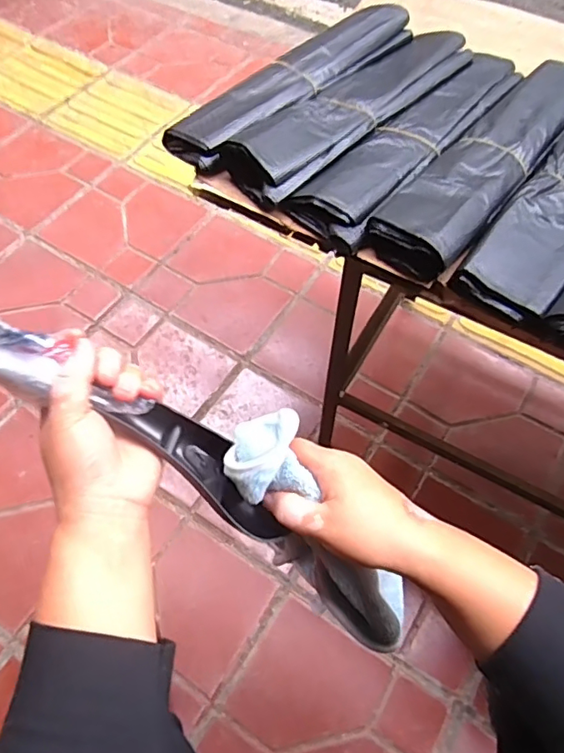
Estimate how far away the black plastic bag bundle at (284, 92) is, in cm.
63.7
